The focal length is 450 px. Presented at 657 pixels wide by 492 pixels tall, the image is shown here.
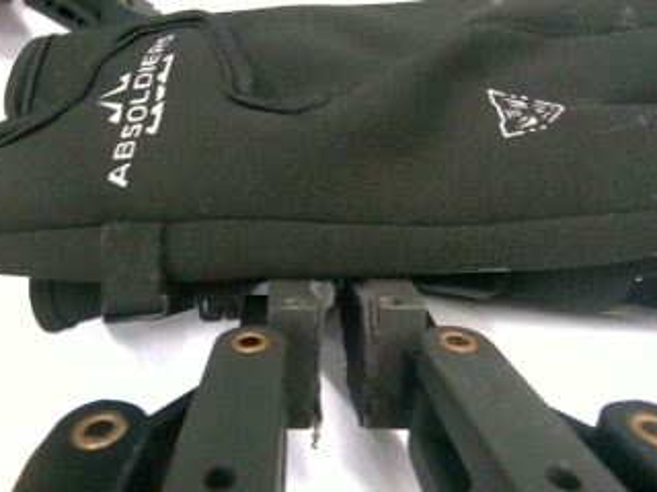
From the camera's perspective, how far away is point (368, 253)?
3.48 inches

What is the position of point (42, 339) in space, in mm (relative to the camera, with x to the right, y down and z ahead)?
(-87, 28, 128)

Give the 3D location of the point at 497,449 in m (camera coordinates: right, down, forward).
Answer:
(0.019, 0.023, 0.051)

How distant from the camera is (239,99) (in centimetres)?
9.6

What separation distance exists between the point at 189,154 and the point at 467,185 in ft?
0.212

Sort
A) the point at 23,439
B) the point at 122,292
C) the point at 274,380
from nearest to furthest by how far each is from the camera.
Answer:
the point at 274,380, the point at 122,292, the point at 23,439

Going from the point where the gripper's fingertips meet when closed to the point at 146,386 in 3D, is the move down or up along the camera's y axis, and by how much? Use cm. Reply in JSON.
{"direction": "down", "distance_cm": 3.3}

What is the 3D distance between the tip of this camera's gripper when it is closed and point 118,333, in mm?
66

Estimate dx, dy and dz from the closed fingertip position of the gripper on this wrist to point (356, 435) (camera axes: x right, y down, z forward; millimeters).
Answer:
(8, 42, 2)

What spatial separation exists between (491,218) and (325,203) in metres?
0.032

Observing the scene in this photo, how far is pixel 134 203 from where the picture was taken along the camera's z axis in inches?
3.37

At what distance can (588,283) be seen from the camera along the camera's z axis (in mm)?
101

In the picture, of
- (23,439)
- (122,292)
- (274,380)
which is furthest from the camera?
(23,439)

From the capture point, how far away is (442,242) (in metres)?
0.089

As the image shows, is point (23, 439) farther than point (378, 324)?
Yes

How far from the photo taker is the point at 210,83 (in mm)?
103

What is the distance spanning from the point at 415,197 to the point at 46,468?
73 mm

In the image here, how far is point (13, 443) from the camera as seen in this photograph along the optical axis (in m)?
0.116

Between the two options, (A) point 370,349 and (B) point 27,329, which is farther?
(B) point 27,329

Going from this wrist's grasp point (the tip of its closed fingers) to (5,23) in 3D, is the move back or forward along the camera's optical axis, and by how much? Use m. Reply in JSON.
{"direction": "forward", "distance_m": 0.075}

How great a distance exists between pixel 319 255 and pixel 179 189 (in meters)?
0.031

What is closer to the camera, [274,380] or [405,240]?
[274,380]

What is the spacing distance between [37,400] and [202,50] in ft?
0.356

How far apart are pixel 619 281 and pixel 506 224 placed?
0.031 metres

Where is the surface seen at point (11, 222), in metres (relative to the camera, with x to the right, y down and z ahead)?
(-0.067, -0.005, 0.087)

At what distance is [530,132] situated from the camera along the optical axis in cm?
9.8

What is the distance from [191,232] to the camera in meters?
0.086
